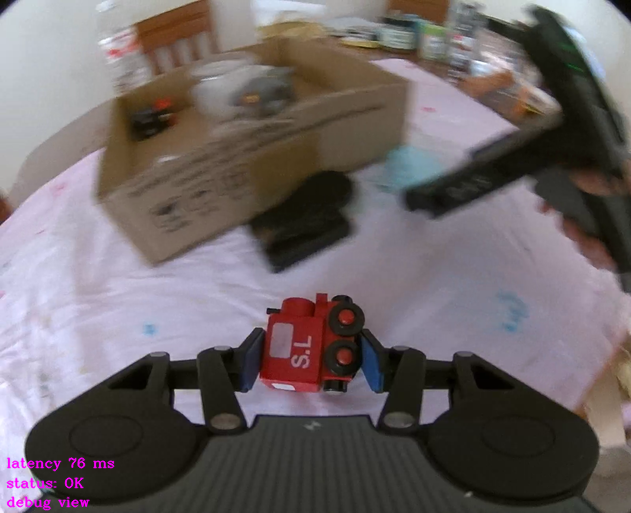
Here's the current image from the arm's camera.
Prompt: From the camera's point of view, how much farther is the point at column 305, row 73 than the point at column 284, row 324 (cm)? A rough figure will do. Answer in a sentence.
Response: Taking the point at column 284, row 324 as the reference, the point at column 305, row 73 is farther away by 19 cm.

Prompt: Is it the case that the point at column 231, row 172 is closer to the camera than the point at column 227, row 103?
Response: Yes.

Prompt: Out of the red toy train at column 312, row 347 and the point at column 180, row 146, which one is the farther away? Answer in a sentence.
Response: From the camera's viewpoint, the farther of the red toy train at column 312, row 347 and the point at column 180, row 146 is the point at column 180, row 146.

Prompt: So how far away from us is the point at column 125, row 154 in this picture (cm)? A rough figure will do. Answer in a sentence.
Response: Judging by eye, the point at column 125, row 154 is 23 cm from the camera.

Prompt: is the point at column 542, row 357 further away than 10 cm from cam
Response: Yes.

